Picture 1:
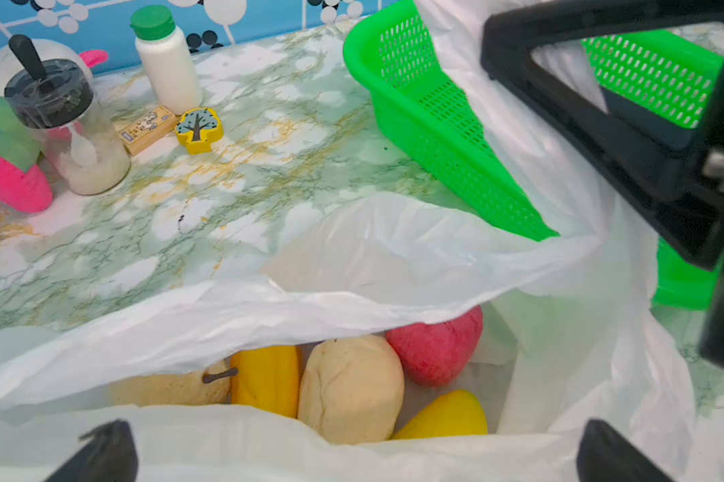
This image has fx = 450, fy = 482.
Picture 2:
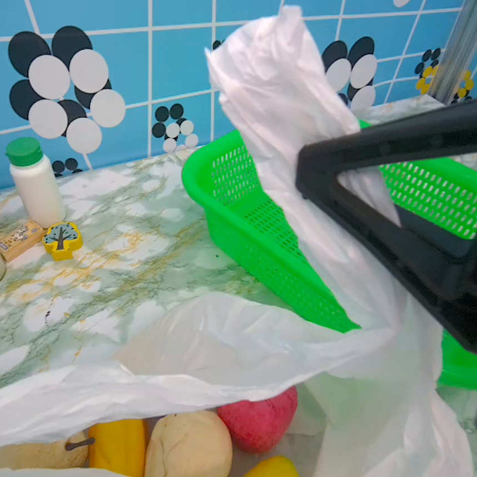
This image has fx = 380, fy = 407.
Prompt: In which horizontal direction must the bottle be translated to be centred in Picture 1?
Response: Right.

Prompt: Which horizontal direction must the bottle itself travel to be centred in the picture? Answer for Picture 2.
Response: Right.

